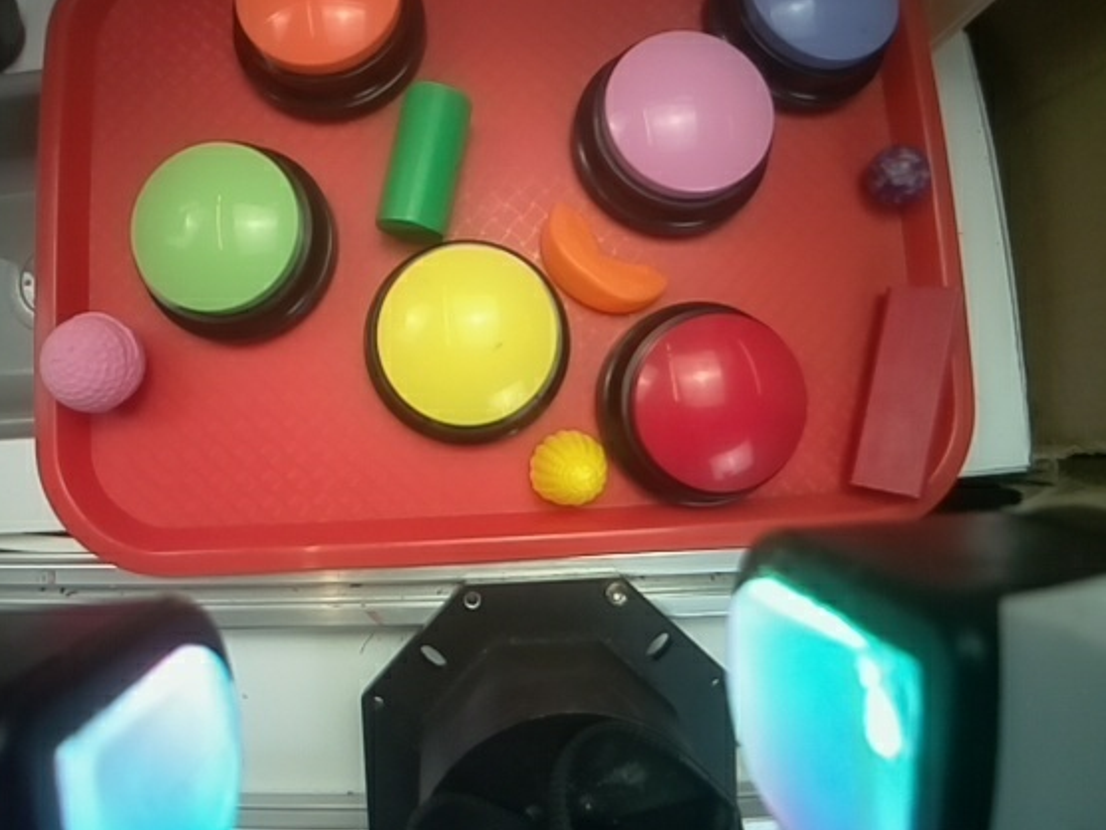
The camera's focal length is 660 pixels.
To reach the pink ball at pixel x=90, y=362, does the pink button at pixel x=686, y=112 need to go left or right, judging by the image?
left
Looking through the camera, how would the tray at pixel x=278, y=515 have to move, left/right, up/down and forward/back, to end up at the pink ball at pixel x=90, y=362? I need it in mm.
left by 70 mm, up by 65 mm and back by 25 mm
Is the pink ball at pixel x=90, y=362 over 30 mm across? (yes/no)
yes
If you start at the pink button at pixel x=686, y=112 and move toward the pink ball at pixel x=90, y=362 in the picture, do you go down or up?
down
